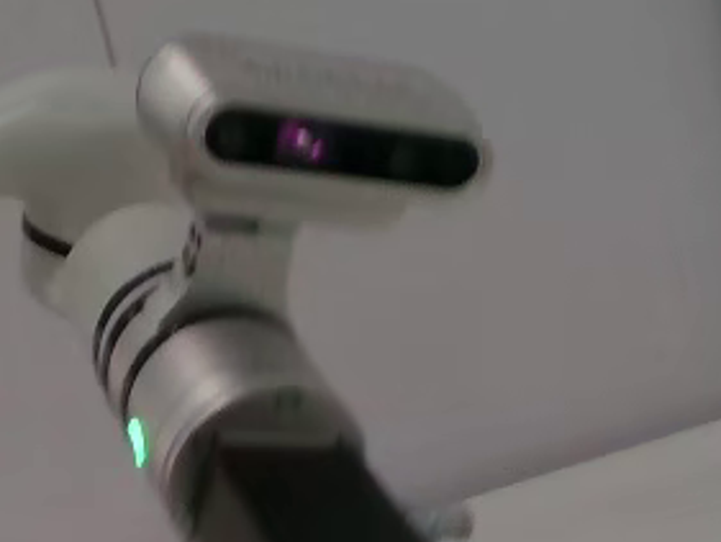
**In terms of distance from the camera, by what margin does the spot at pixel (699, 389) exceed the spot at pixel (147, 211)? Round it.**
Around 42 cm deeper.

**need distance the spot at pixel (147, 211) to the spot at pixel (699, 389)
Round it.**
Straight line: 53 cm.

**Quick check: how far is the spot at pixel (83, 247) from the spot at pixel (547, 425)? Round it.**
I get 46 cm.

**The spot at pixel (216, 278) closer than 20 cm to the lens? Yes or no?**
no

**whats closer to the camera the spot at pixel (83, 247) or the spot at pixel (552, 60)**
That would be the spot at pixel (83, 247).

